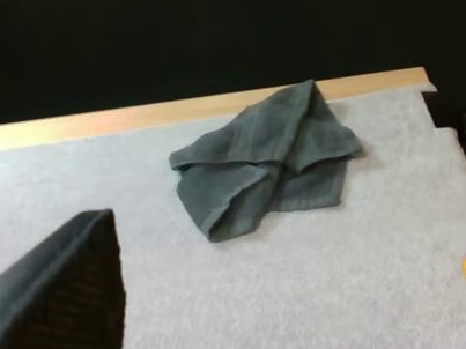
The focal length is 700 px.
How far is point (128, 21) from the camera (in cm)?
134.5
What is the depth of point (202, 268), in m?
0.636
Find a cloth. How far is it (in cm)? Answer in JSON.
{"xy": [278, 158], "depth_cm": 71.2}
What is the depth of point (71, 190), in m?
0.752
